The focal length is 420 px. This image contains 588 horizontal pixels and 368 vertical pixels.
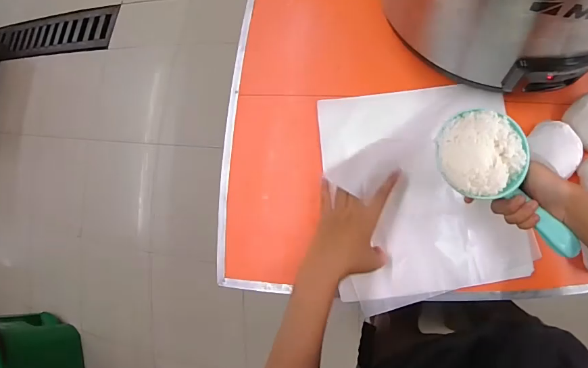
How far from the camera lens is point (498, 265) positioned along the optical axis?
47.0cm

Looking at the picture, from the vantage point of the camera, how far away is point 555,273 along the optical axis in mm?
449

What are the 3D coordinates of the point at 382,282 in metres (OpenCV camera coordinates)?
(0.107, 0.125, 0.508)

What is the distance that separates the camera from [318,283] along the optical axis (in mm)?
424

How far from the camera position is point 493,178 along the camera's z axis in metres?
0.367

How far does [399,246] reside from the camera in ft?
1.669

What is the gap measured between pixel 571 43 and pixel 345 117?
0.308 metres

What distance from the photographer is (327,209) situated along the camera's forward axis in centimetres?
49.5

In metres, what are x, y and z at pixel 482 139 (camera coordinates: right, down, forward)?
(0.182, -0.042, 0.371)

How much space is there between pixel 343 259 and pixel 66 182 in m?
1.833

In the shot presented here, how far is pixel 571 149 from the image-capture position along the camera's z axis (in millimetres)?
420

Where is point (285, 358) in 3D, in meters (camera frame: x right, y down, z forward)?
(-0.019, 0.174, 0.395)

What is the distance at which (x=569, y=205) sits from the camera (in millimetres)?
353

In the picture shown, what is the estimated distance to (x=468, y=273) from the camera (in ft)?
1.570
